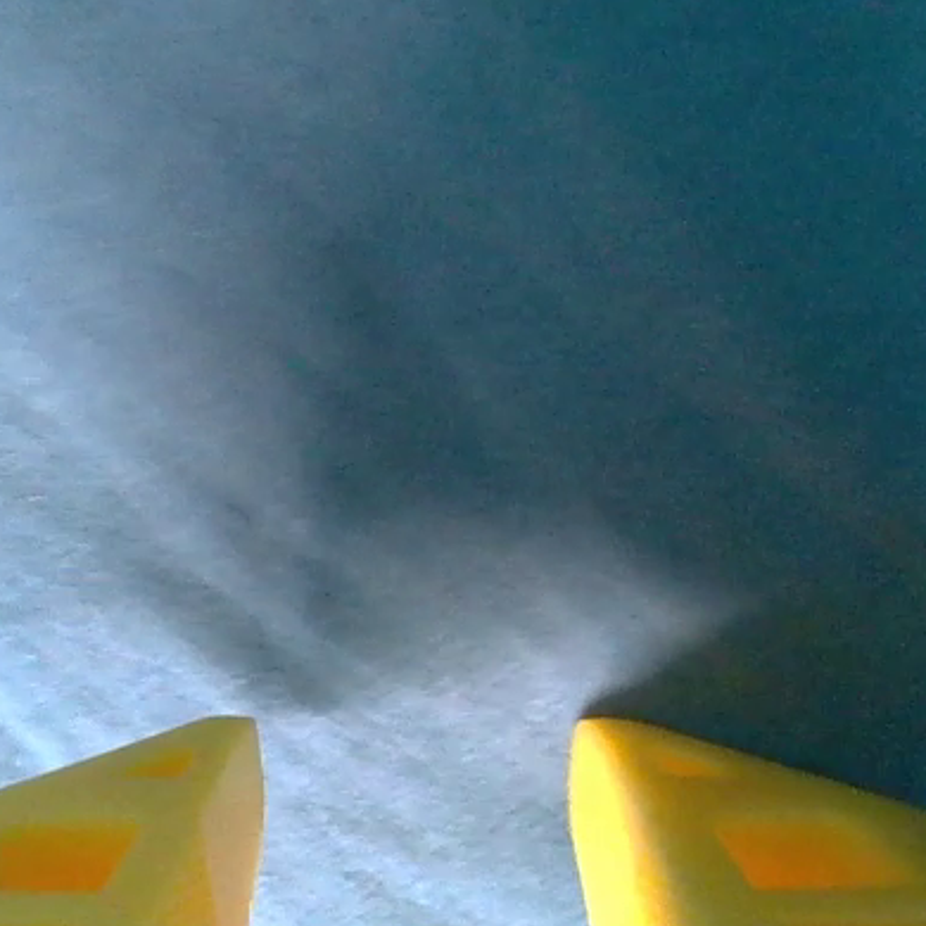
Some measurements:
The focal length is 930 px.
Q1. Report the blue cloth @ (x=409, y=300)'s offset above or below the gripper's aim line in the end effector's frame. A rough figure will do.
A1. You need 2 inches up.

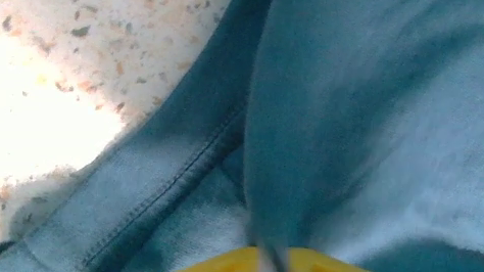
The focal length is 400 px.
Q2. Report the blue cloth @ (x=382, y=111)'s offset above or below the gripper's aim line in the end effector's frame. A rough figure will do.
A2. You need 1 inch up.

